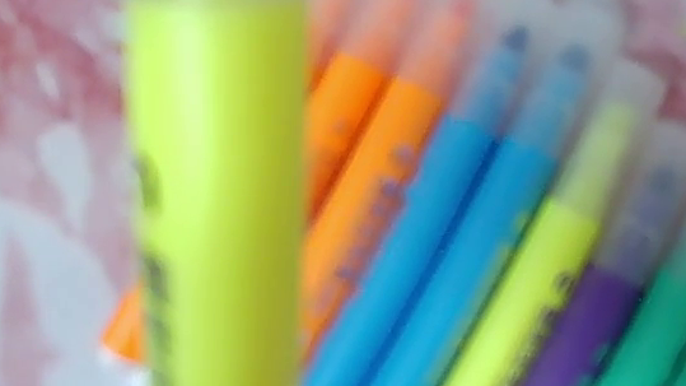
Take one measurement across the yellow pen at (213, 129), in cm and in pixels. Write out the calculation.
Real span ≈ 1.4 cm
Edge pixels: (131, 129), (302, 130)
Span in pixels = √((302 − 131)² + (130 − 129)²) = 171 px
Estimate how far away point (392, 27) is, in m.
0.201
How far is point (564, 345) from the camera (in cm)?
17.0
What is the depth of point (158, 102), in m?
0.066
